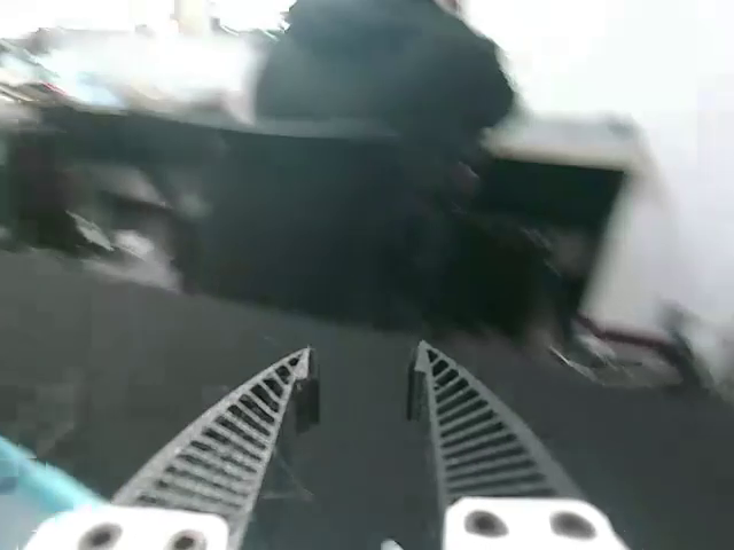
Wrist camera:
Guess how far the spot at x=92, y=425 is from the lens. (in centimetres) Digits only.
40.8
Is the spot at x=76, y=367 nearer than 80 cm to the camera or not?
Yes.
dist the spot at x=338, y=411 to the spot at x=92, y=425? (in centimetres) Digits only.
19.2
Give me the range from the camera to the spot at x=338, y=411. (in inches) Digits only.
16.3
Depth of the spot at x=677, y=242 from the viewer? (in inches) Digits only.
55.2
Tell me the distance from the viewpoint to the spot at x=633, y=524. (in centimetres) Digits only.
32.8
